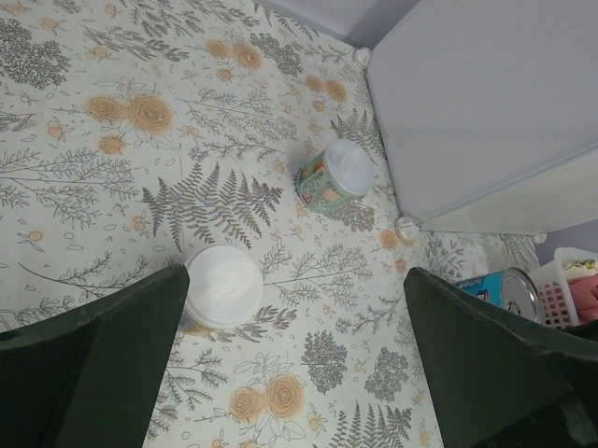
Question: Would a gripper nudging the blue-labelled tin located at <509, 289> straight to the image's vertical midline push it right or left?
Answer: Left

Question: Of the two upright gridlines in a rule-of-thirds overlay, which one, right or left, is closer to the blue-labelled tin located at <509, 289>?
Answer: Right

